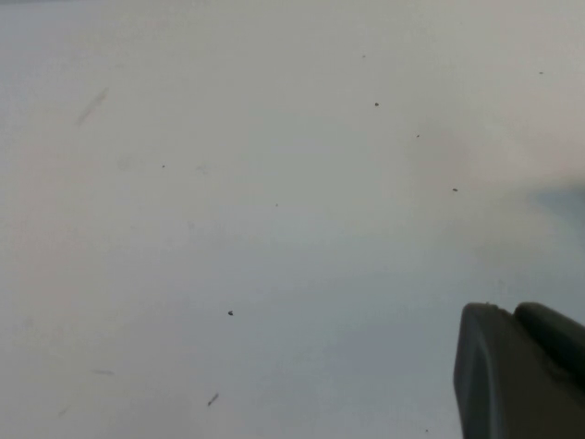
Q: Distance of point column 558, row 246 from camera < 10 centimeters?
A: no
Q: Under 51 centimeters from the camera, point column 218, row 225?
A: yes
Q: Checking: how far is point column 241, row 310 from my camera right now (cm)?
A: 24.6
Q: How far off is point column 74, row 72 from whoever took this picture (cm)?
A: 40.7
